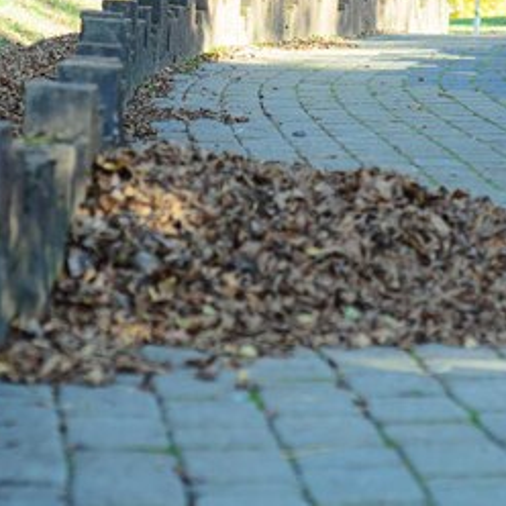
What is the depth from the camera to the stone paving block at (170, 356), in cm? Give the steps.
Opposite edges: (141, 354), (207, 358)
Real size across the view ≈ 23.3 cm
Apparent size = √((207 − 141)² + (358 − 354)²) = 66 px
Focal length ≈ 1730 px
Depth = focal length × real size / apparent size = 1730 × 23.3 / 66 = 610.7 cm
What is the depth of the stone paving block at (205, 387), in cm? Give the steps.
Opposite edges: (157, 391), (246, 391)
Real size across the view ≈ 29.4 cm
Apparent size = 246 − 157 = 89 px
Depth = focal length × real size / apparent size = 1730 × 29.4 / 89 = 571.5 cm
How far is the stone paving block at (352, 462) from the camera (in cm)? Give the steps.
Opposite edges: (298, 464), (398, 459)
Real size across the view ≈ 28.9 cm
Apparent size = √((398 − 298)² + (464 − 459)²) = 100 px
Depth = focal length × real size / apparent size = 1730 × 28.9 / 100 = 500.0 cm
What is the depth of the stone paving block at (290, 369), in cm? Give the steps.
Opposite edges: (248, 372), (329, 365)
Real size across the view ≈ 28.1 cm
Apparent size = √((329 − 248)² + (372 − 365)²) = 81 px
Depth = focal length × real size / apparent size = 1730 × 28.1 / 81 = 600.2 cm
